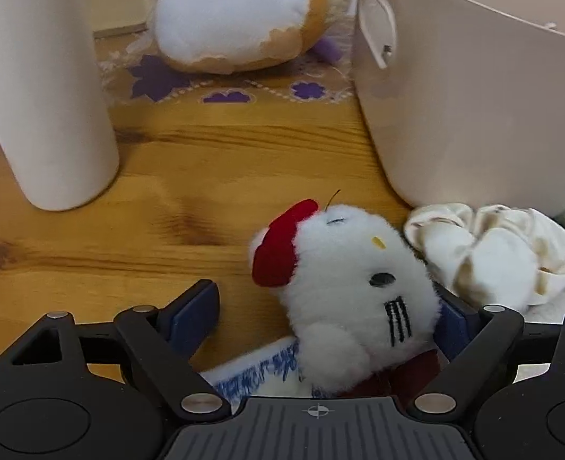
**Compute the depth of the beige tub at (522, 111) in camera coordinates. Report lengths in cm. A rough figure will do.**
The camera sees the beige tub at (522, 111) at a depth of 13 centimetres.

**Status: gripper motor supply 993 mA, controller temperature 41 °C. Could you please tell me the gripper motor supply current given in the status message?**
993 mA

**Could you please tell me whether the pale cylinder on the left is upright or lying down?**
The pale cylinder is standing upright.

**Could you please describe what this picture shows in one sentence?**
A black gripper is around a white plush cat with a red bow on a wooden surface, with pale containers, a cream scrunchie and another plush nearby.

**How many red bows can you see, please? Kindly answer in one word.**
One

